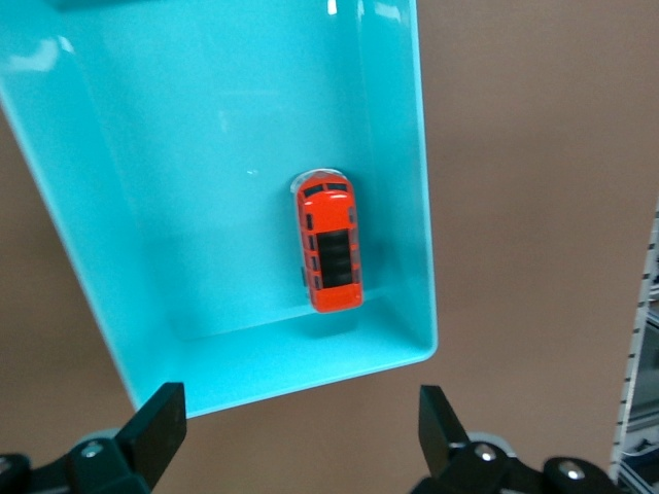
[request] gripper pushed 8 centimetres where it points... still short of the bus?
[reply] Yes
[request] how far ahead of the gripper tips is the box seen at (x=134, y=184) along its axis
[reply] 18.6 centimetres
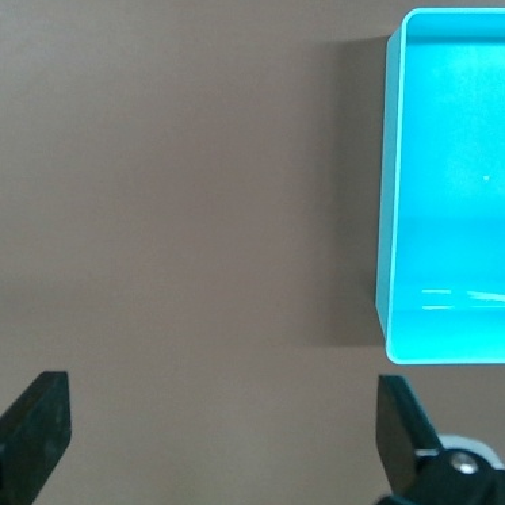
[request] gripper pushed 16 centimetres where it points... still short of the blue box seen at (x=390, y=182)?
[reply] Yes
